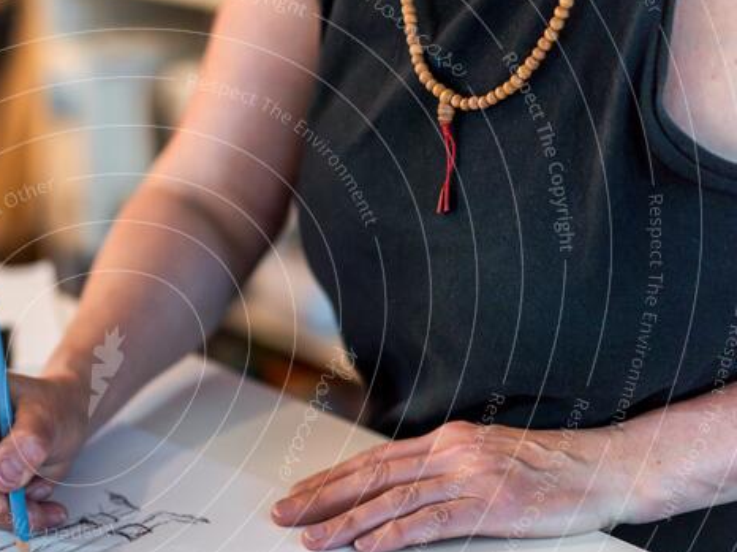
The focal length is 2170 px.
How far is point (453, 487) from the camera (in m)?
1.12
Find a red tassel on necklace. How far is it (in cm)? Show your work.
Location: (449, 152)
Endpoints: (445, 214), (446, 102)
Apparent span = sqrt((446 - 445)**2 + (214 - 102)**2) = 112 px
Real span ~ 6.4 cm
Depth = focal length * real span / apparent span = 2170 * 6.4 / 112 = 124.0 cm
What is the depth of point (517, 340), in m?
1.22
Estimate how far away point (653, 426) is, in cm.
117.0
